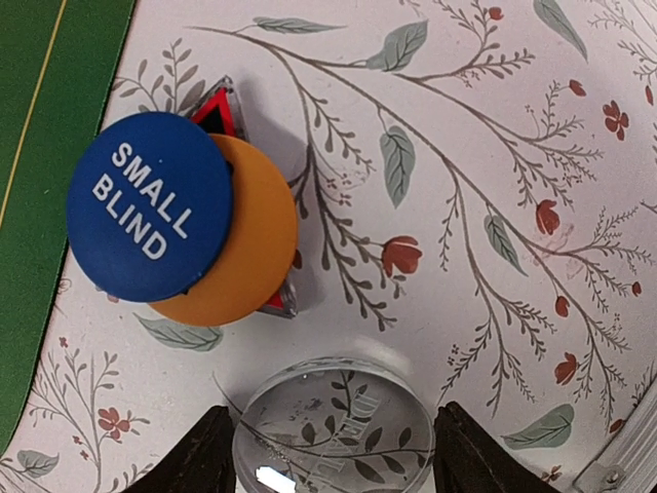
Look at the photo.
viewer distance to the orange disc at (258, 258): 3.2in
camera range to point (499, 29): 3.9in
depth at the dark red-edged triangular marker at (217, 106): 3.3in
measured depth of point (109, 349): 3.7in
point (335, 261) camera range: 3.8in
distance camera to point (152, 97): 3.7in
